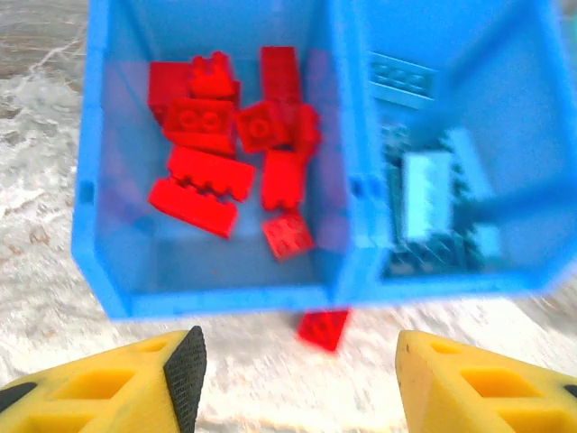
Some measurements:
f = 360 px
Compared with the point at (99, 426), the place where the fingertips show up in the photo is higher.
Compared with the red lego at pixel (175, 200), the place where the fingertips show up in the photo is lower.
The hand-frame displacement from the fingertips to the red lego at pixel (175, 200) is 8.9 cm to the left, 2.9 cm down and 16.9 cm forward.
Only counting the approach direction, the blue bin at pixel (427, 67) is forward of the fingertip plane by 30.9 cm.
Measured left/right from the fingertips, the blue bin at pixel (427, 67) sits 12.8 cm to the right.
